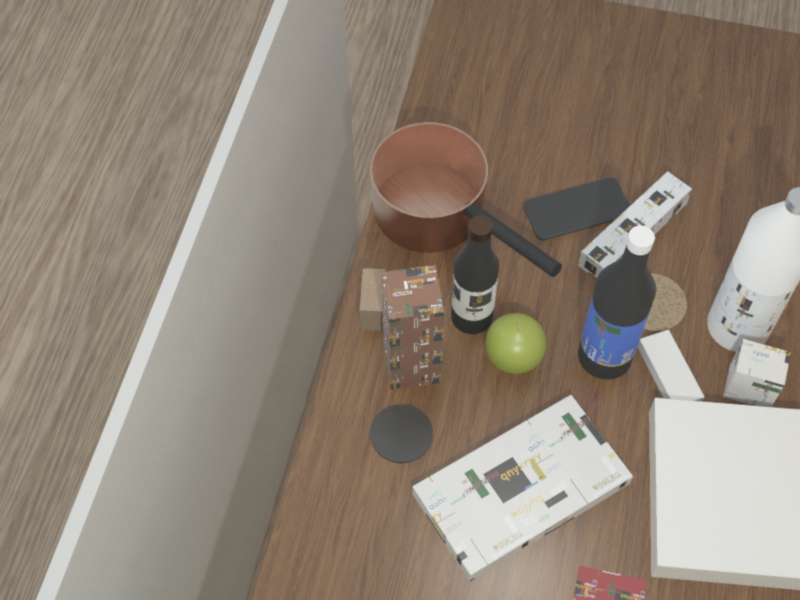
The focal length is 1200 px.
I'd like the distance from the camera to the bottle located at (619, 310). No need to be exact. Say it as you would aloud. one hundred fifty centimetres
I'd like the distance from the camera to the coaster located at (401, 433). No need to be exact. Say it as you would aloud. one hundred sixty-one centimetres
I'd like the distance from the camera to the box located at (371, 300). No need to be exact. Say it as you would aloud. one hundred sixty-six centimetres
I'd like the distance from the camera to the point at (457, 15). No need to be exact. Say it as you would aloud. two hundred centimetres
I'd like the distance from the camera to the point at (756, 522). No need to be exact. Say it as you would aloud. one hundred fifty-one centimetres
